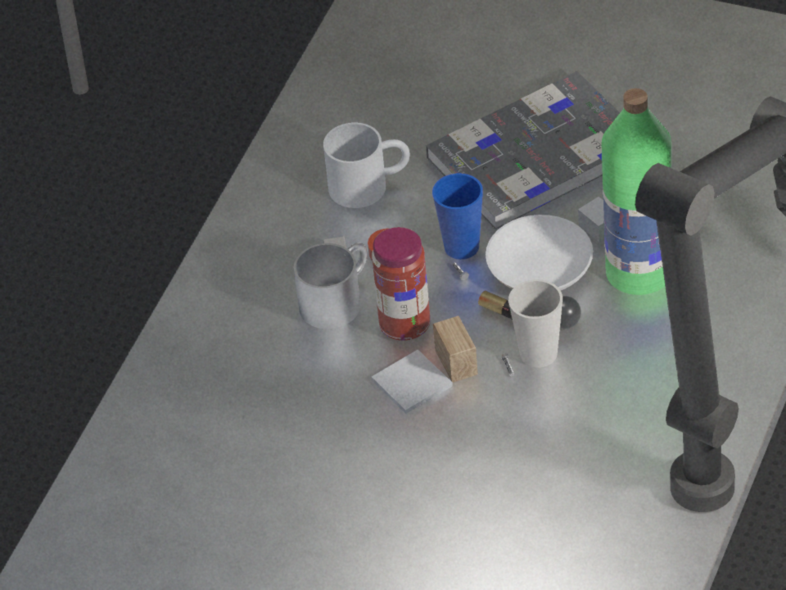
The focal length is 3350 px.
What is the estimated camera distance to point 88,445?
4.232 m

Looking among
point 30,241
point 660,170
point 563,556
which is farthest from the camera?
point 30,241

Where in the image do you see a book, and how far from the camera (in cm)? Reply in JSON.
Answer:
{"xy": [530, 148], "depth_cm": 451.2}

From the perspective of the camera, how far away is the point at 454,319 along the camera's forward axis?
4267mm

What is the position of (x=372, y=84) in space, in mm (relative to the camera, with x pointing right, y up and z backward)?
(-28, 292, -4657)

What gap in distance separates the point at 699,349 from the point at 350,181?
2.450ft

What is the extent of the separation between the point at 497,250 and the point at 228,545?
0.576m

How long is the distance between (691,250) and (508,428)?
0.556m

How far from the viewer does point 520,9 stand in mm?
4744

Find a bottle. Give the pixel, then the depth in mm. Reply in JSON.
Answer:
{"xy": [621, 183], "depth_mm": 4207}

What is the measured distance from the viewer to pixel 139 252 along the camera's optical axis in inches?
220.77

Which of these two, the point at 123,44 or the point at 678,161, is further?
the point at 123,44

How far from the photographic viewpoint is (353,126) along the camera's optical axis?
4.486 meters

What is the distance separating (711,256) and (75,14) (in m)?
1.978

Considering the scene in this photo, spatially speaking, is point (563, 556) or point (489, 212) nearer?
point (563, 556)

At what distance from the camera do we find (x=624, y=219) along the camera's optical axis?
4251 mm

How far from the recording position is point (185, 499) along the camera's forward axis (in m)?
4.159

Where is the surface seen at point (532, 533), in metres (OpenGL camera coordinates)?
(0.170, -0.291, -4.083)

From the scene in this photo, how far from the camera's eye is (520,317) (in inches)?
165.29
